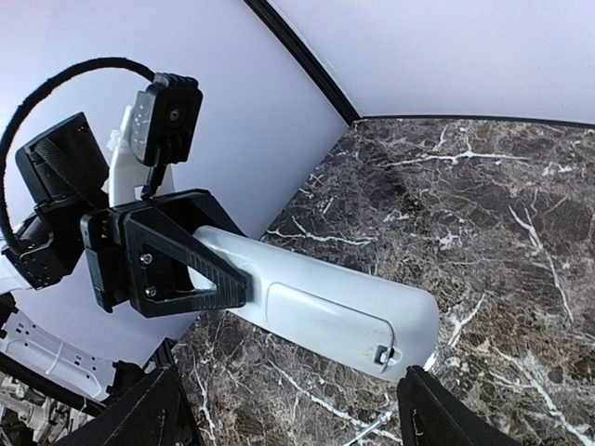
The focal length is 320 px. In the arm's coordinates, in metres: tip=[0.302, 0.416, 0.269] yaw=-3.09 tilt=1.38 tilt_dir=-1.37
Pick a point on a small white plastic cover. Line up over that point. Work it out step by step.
Small white plastic cover: pixel (373, 324)
Spot straight below the gripper: (456, 443)
Error right in the image ~ 0.023 m (as if seen from straight overhead; perspective puts the point's pixel left of the landing spot)
Error up in the image ~ 0.026 m
Image right, in the arm's axes = (cos(yaw), sin(yaw)) = (cos(-3.09), sin(-3.09)) = (-0.999, -0.052)
Image up, in the arm's axes = (-sin(yaw), cos(yaw)) = (0.052, -0.999)
Move = error right * image right + error up * image up = 0.023 * (-0.999, -0.052) + 0.026 * (0.052, -0.999) = (-0.022, -0.027) m
New position = tip + move = (0.302, 0.416) + (-0.022, -0.027) = (0.280, 0.389) m
Length of the move = sqrt((-0.022)**2 + (-0.027)**2) = 0.035 m
Lined up to begin with (within 0.02 m)? 0.035 >= 0.02, so no
